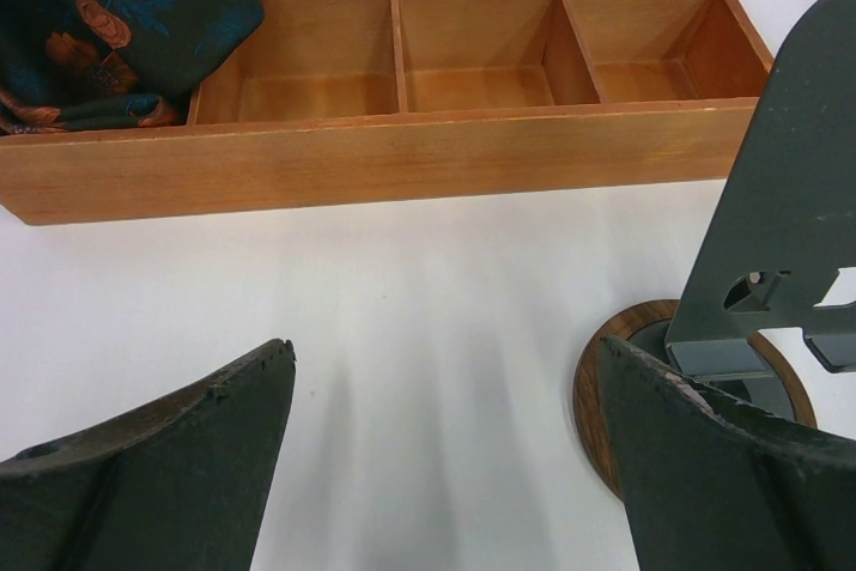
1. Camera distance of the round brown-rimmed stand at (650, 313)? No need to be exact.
219 millimetres
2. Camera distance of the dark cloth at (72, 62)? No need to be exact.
210 millimetres
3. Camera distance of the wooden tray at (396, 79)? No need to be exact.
217 millimetres
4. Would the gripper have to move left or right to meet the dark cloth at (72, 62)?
left
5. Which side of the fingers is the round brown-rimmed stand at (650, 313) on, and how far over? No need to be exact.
86 millimetres right
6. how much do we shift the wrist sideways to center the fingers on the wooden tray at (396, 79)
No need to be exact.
21 millimetres left
